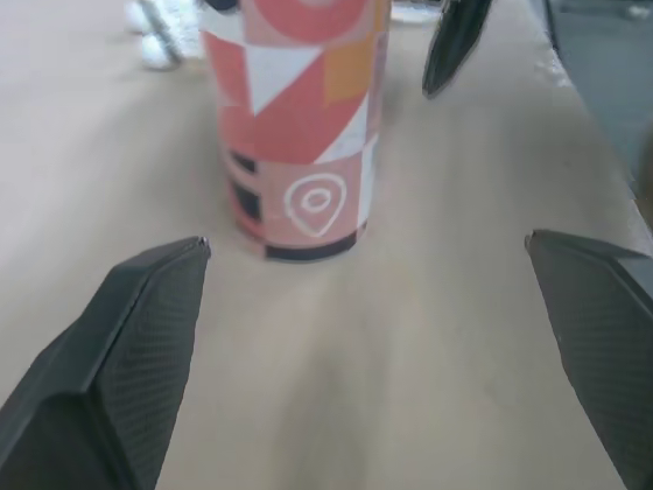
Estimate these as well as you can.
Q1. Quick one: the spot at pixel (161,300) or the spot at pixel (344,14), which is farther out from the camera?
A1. The spot at pixel (344,14)

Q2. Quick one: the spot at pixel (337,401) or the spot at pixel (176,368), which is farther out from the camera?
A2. The spot at pixel (337,401)

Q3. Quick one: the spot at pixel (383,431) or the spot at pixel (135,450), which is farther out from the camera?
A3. The spot at pixel (383,431)

